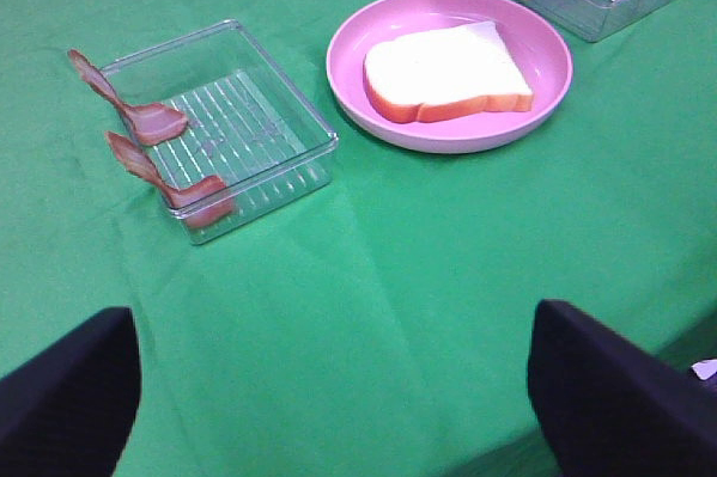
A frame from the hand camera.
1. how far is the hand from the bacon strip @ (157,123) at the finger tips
434 millimeters
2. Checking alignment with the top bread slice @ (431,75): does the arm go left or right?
right
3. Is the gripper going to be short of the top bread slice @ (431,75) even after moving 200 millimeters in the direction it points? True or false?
true
